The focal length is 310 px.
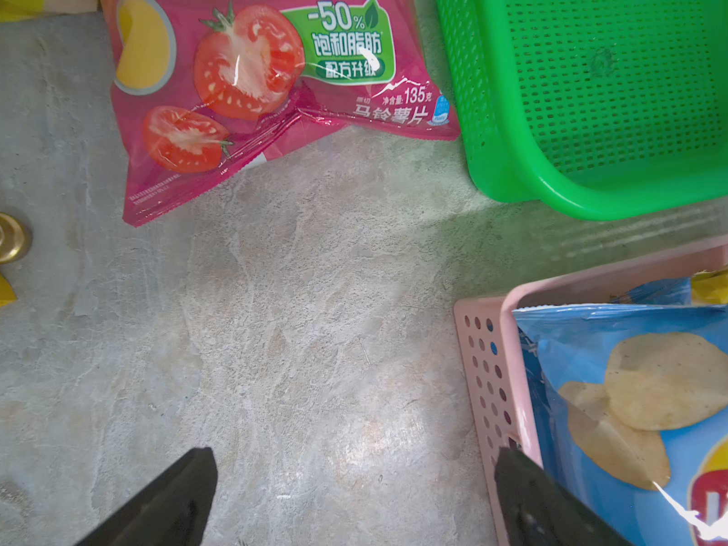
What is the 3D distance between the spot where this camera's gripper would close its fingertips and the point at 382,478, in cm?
17.1

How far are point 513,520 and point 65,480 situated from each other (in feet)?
0.888

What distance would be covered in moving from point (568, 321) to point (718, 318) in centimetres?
6.5

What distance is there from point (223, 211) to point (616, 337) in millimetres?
252

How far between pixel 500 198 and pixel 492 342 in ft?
0.364

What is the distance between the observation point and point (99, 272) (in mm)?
205

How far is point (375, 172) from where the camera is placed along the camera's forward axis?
247 mm

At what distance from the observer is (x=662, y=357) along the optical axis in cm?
14.7

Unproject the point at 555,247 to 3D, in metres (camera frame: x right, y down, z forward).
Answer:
(0.172, -0.021, 0.278)

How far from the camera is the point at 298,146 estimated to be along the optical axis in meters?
0.225

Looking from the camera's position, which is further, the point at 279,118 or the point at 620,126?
the point at 620,126

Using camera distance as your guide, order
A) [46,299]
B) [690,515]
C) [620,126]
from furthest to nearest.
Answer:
[620,126], [46,299], [690,515]

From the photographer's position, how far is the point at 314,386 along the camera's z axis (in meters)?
0.228

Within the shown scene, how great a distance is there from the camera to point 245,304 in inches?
8.73

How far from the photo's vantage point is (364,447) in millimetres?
232

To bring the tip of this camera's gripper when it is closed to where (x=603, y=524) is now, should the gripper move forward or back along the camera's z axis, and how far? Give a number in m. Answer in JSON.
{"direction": "back", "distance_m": 0.031}

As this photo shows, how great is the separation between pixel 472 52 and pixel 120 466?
354 millimetres

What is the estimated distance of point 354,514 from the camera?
0.228 meters

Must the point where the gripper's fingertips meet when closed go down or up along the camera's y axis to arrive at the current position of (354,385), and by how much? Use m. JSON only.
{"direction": "down", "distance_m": 0.028}

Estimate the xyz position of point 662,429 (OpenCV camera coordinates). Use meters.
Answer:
(0.137, 0.067, 0.141)

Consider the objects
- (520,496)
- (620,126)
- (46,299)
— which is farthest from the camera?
(620,126)

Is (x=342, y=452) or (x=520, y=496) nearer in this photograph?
(x=520, y=496)

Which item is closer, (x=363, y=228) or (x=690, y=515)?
(x=690, y=515)

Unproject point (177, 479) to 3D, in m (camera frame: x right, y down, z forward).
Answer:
(-0.047, 0.049, 0.074)

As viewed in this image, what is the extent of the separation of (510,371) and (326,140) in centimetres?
19.9

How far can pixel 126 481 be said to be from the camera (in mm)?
199

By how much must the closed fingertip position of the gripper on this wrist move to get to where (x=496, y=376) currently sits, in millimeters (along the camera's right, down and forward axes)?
(89, 10, 108)
